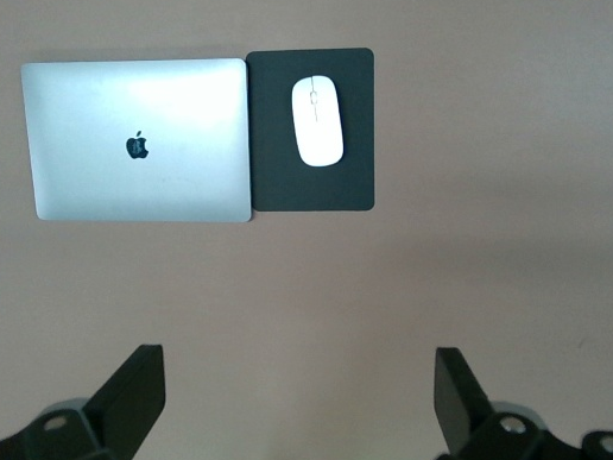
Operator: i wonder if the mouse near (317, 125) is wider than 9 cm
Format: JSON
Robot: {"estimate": false}
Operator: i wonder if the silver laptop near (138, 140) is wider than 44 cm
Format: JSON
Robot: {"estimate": false}
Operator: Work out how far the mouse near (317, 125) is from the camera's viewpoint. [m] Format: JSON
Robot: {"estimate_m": 0.577}
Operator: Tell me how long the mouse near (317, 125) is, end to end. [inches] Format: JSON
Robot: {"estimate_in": 4.4}
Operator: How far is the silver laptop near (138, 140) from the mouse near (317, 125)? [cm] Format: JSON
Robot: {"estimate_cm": 24.1}
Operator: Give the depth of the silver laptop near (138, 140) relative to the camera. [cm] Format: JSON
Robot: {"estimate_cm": 60.9}
